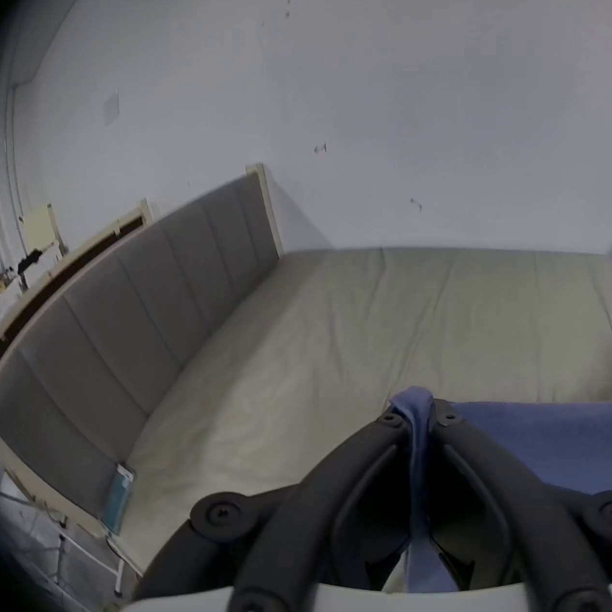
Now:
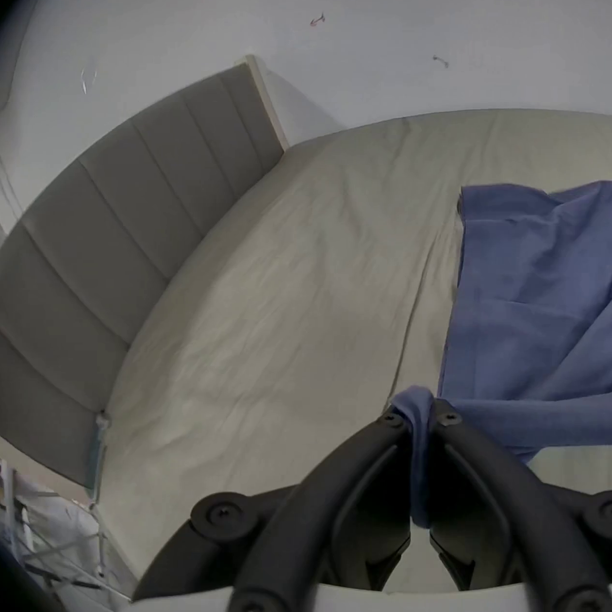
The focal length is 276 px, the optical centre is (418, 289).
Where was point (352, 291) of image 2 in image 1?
[337, 418]
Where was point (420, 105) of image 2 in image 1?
[396, 237]
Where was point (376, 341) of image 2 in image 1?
hidden
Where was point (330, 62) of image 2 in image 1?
[326, 188]
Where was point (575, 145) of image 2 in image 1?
[509, 298]
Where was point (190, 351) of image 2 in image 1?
[218, 436]
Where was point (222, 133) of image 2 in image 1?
[232, 241]
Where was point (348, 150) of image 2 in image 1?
[334, 279]
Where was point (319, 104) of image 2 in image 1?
[313, 221]
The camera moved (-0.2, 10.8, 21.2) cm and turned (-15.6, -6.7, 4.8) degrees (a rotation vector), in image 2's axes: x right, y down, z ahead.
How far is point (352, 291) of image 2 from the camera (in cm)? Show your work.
Match in image 1: (337, 418)
Lens distortion: too large to triangulate
Depth ≈ 30.3 cm
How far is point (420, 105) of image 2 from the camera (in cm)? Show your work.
Match in image 1: (396, 237)
Lens distortion: too large to triangulate
Depth ≈ 73.9 cm
